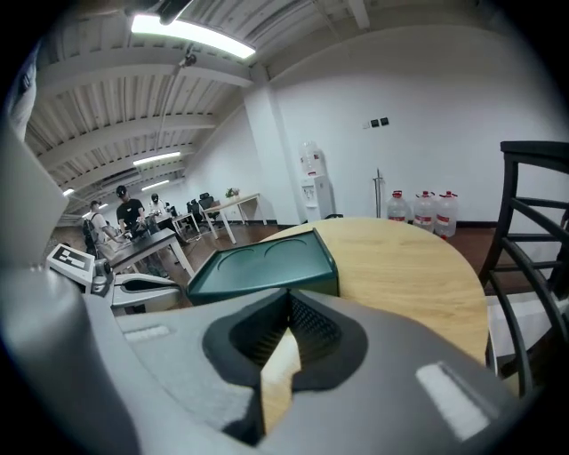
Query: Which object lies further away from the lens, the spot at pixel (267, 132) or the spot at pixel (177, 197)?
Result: the spot at pixel (177, 197)
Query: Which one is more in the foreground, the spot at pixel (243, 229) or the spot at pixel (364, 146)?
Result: the spot at pixel (364, 146)
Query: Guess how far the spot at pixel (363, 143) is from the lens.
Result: 1.33 meters
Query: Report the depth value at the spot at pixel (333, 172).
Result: 1.70 meters
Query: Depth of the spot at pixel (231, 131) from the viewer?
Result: 2.32 meters
